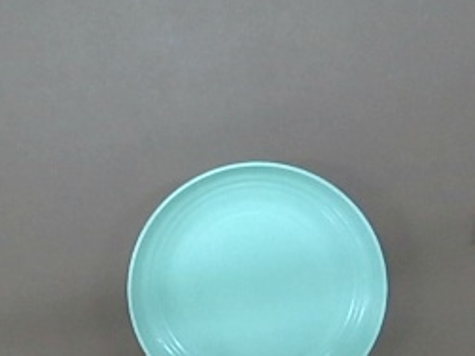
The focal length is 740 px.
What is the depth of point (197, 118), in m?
0.57
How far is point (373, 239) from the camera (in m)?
0.55
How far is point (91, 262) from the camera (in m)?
0.58
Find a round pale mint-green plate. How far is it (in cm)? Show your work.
Position in the image: (260, 273)
Endpoints: (129, 288), (387, 288)
Size in the image = 387 - 129 = 258 px
Physical size ≈ 19.7 cm
Depth = focal length · physical size / size in the image = 740 · 19.7 / 258 = 56.5 cm
